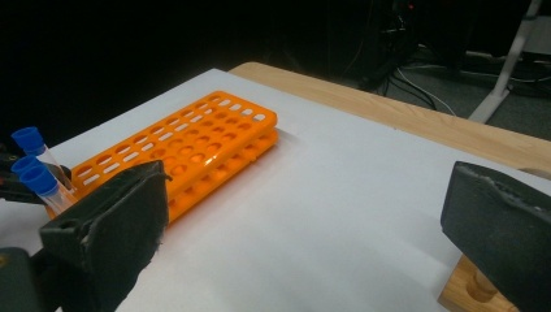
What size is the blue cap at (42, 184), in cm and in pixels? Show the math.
True span ≈ 2.3 cm
Opposite edges: (29, 169), (51, 194)
Apparent span = √((51 - 29)² + (194 - 169)²) = 33 px
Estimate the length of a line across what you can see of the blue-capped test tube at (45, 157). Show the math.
True span ≈ 7.1 cm
Opposite edges: (20, 128), (73, 190)
Apparent span = √((73 - 20)² + (190 - 128)²) = 82 px
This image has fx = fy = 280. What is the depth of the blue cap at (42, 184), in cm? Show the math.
Distance from the camera = focal length × true span / apparent span = 280 × 2.3 / 33 = 19.5 cm
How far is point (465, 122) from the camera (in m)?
0.386
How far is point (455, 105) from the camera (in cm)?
144.9
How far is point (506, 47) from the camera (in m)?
1.676
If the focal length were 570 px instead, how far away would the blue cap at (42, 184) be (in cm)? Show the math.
Distance from the camera = focal length × true span / apparent span = 570 × 2.3 / 33 = 39.7 cm
